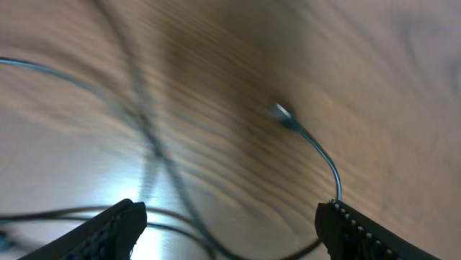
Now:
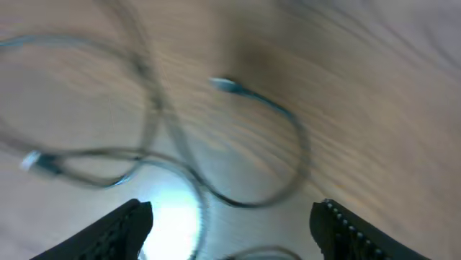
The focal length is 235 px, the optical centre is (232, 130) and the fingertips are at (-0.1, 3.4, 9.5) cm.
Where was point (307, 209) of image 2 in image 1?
out of view
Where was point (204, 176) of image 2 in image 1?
[214, 235]
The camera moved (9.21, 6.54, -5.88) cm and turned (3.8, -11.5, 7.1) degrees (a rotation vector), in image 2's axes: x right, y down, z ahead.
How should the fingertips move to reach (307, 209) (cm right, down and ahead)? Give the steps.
Same point in image 1: out of view, so can't triangulate
Depth ≈ 28.0 cm
Right of the camera = (x − centre x) × depth ÷ focal length = (307 − 232) × 28.0 ÷ 235 = 8.9 cm
Down from the camera = (y − centre y) × depth ÷ focal length = (209 − 130) × 28.0 ÷ 235 = 9.4 cm
From the fingertips = (right, down, depth) − fingertips = (8.9, 9.4, 28.0) − (-0.1, 3.4, 9.5) = (9.0, 6.0, 18.5) cm
Would closing now pinch that exact spot? no
